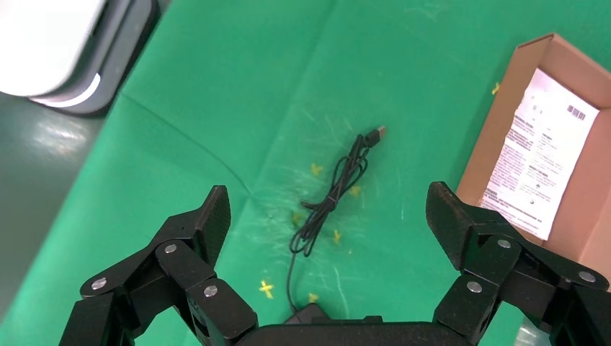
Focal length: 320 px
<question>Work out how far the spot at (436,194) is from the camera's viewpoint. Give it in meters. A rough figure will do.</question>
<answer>Approximately 0.14 m.</answer>
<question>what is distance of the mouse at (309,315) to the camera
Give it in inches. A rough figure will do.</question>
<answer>Approximately 15 in.</answer>
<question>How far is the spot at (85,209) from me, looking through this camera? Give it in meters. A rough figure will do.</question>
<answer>Approximately 0.31 m.</answer>
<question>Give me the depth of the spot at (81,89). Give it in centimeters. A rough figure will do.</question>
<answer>Approximately 31 cm.</answer>
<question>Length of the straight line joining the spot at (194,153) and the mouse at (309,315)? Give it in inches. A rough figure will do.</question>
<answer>Approximately 9 in.</answer>
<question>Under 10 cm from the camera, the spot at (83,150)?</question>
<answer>No.</answer>
